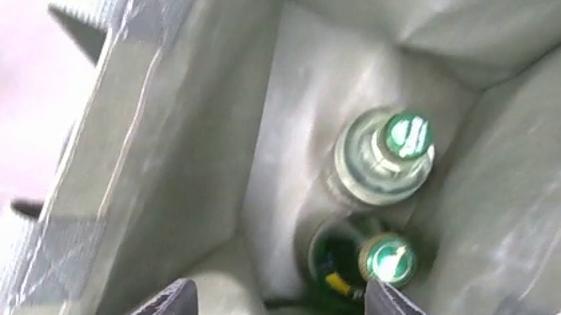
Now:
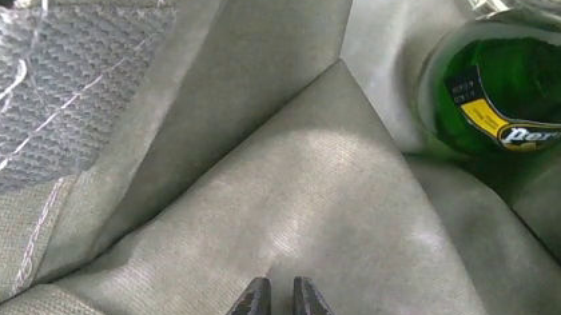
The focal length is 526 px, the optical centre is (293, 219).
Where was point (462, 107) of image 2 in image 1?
[326, 277]
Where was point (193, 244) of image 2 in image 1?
out of view
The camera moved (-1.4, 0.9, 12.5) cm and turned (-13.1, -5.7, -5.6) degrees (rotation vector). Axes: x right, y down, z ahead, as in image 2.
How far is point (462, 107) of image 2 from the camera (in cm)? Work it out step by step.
Match in image 1: (326, 277)
Lens distortion: small
Without the rotation = (326, 277) rotated by (13.1, 5.7, 5.6) degrees = (379, 162)
Shift in x = 379 − 462 = -83 px
Pixels from centre = 379 − 293 = 86 px
Depth = (focal length × move right − pixels from centre × move ahead) / shift = (526 × (-1.4) − 86 × 12.5) / (-83) = (-736.4 − 1075) / (-83) = -1811.4 / (-83) = 21.8 cm
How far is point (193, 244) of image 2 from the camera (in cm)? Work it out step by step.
Match in image 1: out of view, so can't triangulate
Estimated depth ≈ 14.6 cm
